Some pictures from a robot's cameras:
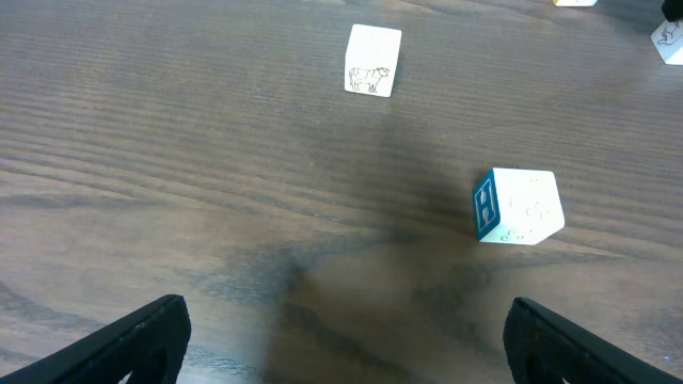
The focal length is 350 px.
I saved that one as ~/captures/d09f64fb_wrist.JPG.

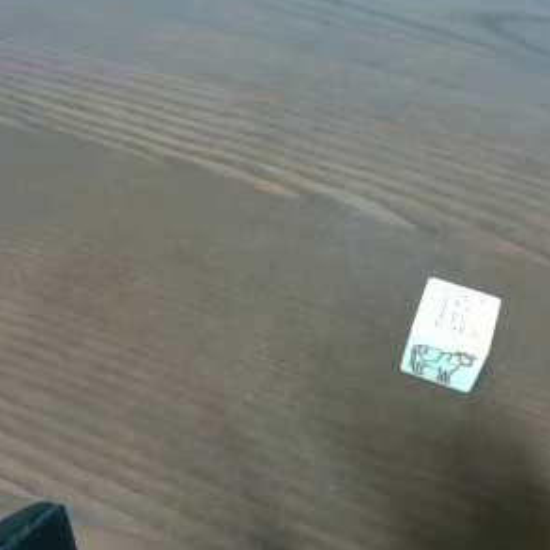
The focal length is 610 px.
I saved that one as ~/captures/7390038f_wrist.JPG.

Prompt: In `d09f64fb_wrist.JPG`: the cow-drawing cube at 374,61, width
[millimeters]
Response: 31 millimeters

